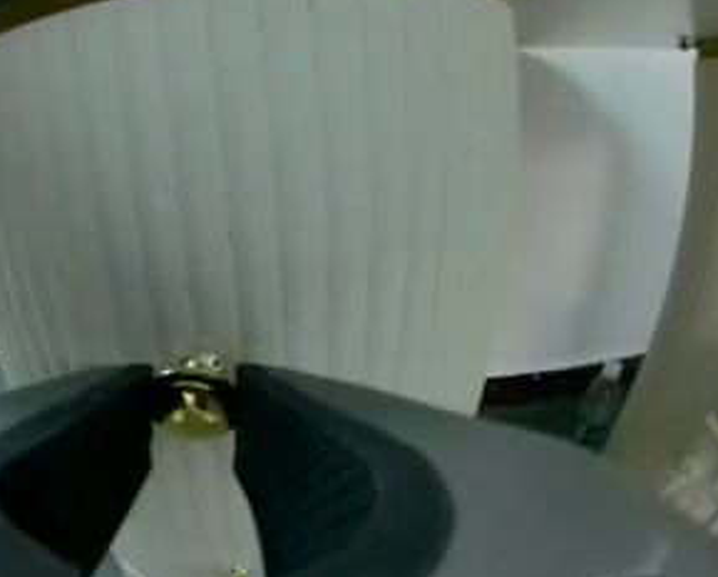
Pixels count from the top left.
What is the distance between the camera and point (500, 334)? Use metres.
Somewhere near 0.836 m.
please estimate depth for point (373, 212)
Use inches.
4.7 in, roughly.
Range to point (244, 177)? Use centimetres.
Estimated at 9.9 cm.
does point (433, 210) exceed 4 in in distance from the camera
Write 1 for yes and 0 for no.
1
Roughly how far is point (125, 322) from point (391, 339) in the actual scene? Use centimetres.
About 9.2 cm, straight-line.
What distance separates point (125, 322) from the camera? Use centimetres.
10.8 cm from the camera.
